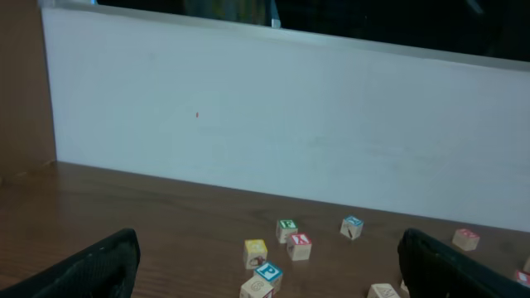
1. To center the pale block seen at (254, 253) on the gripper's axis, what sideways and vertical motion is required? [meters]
left: 0.018, down: 0.240
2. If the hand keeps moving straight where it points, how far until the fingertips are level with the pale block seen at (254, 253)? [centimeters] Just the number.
21.7
